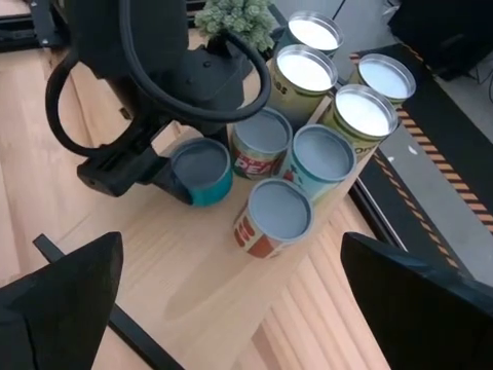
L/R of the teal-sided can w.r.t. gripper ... Left.
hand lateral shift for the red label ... 2 inches right.
